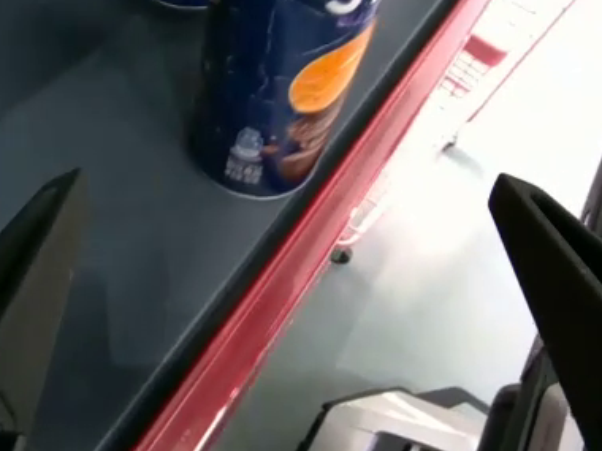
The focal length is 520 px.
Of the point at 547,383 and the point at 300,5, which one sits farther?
the point at 547,383

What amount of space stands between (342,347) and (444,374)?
10.27 inches

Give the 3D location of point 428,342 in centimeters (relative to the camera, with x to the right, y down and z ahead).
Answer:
(30.6, 28.6, 130.0)

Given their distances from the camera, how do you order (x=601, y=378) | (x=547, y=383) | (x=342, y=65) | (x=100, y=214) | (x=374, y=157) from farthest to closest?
1. (x=547, y=383)
2. (x=374, y=157)
3. (x=100, y=214)
4. (x=342, y=65)
5. (x=601, y=378)

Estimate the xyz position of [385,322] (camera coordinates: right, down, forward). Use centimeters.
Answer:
(20.1, 23.5, 128.5)

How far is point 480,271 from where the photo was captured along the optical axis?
145.1 centimetres

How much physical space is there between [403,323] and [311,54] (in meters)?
1.188

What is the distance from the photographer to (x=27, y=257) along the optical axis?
0.090 m

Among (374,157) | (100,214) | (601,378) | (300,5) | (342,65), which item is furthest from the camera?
(374,157)

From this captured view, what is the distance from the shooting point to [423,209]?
149.0cm

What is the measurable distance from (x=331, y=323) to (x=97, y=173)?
41.19 inches

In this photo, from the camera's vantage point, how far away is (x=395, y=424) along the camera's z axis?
37.09 inches

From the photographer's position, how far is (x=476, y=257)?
1.470 meters

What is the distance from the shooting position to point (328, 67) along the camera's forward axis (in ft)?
0.602

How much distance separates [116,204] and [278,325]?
0.310 feet

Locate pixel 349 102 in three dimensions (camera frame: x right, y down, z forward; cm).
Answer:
(2.6, -6.8, 28.6)

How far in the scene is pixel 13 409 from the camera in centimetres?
8.0

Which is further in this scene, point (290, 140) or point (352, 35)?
point (290, 140)

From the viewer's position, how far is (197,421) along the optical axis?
0.206 m

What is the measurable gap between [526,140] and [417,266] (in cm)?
67.1

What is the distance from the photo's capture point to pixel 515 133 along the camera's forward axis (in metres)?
1.741

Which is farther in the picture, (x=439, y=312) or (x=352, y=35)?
(x=439, y=312)

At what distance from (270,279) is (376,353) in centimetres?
106.0
